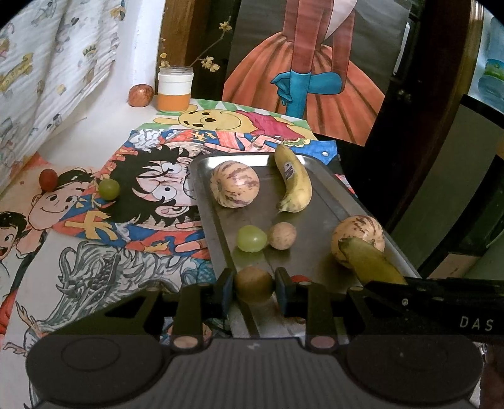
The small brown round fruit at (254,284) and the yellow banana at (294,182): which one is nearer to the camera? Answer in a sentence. Between the small brown round fruit at (254,284) and the yellow banana at (294,182), the one closer to the camera is the small brown round fruit.
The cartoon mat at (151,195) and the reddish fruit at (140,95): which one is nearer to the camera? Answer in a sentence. Between the cartoon mat at (151,195) and the reddish fruit at (140,95), the one closer to the camera is the cartoon mat.
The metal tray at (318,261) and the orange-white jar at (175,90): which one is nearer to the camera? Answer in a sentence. Between the metal tray at (318,261) and the orange-white jar at (175,90), the one closer to the camera is the metal tray.
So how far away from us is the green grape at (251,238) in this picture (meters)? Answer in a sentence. The camera sees the green grape at (251,238) at a depth of 0.207 meters.
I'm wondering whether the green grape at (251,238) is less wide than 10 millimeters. no
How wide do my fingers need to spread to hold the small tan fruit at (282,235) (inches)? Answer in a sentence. A grasp on the small tan fruit at (282,235) requires a jaw opening of about 1.0 inches.
